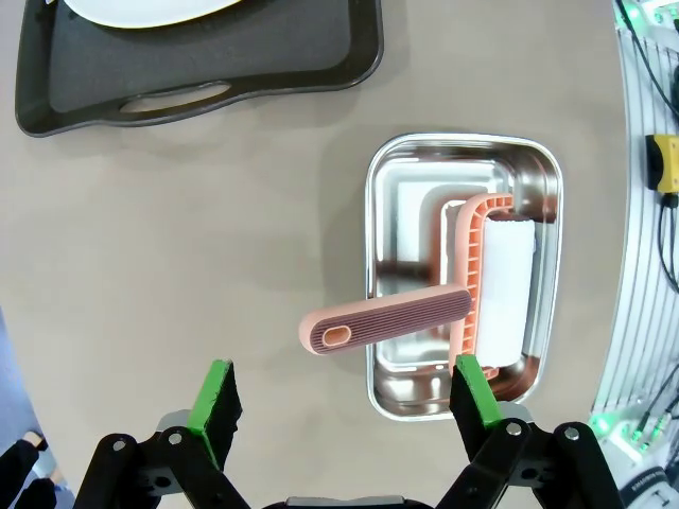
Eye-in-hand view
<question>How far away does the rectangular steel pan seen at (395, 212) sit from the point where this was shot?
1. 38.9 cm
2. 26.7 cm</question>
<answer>2.</answer>
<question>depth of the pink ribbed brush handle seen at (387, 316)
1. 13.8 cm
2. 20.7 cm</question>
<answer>2.</answer>
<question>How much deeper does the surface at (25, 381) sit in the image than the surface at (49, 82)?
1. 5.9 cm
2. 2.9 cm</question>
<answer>1.</answer>
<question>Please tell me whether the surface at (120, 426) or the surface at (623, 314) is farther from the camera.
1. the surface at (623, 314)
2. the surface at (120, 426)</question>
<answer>1.</answer>
